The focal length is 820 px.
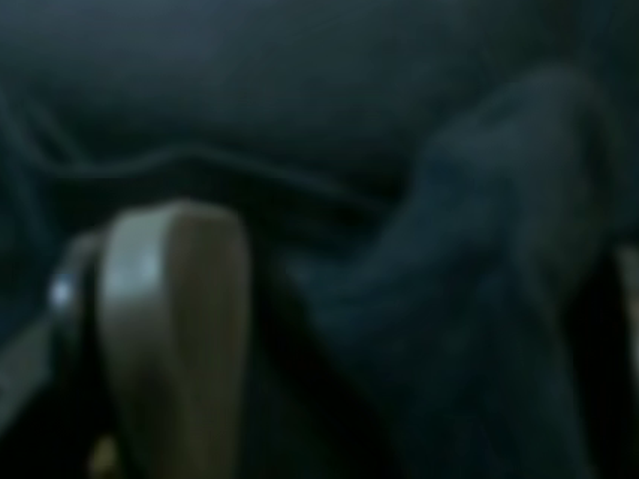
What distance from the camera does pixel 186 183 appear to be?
0.124 m

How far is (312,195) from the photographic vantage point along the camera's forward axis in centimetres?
12.0

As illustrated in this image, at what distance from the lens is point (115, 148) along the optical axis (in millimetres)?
130

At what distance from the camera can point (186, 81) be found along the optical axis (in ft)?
0.421

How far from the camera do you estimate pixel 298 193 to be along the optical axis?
0.120 metres

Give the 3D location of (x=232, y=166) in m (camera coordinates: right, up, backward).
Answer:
(-0.012, 0.010, -0.123)

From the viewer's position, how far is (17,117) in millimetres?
135

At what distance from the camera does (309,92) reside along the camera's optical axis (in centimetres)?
12.3

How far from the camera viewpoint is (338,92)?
0.123 metres

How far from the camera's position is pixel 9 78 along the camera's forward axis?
0.450 ft
